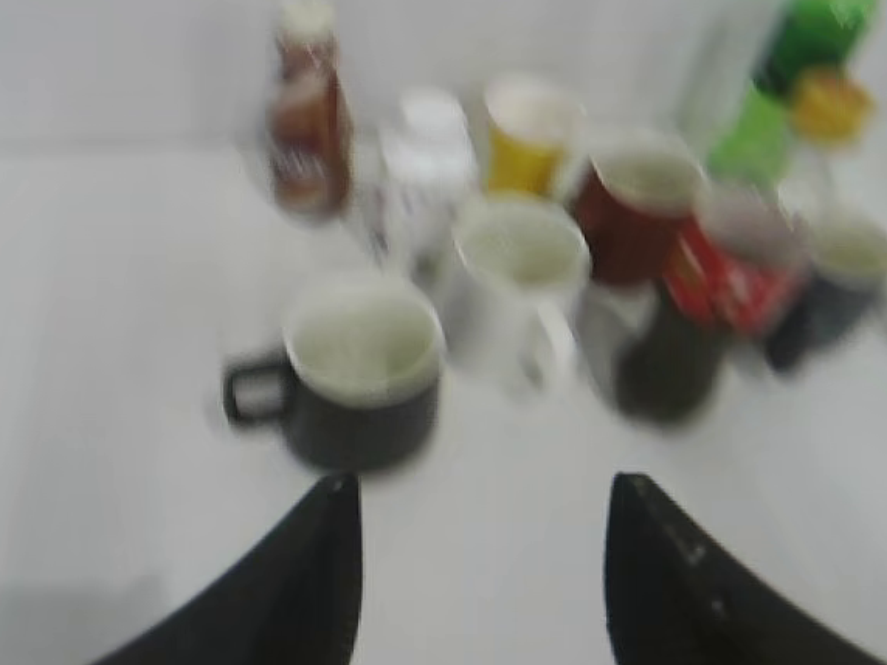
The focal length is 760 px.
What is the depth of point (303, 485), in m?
0.424
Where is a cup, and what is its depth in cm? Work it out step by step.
Location: (351, 386)
Edges: (224, 373), (439, 373)
Size in pixels = 439 - 224 = 215 px
Physical size: about 11.6 cm
Distance from the camera = focal length * physical size / size in pixels = 760 * 11.6 / 215 = 41.0 cm
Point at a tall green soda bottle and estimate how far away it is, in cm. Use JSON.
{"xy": [827, 19], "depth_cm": 53.0}
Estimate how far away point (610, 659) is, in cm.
38.5
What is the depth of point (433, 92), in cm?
61.3
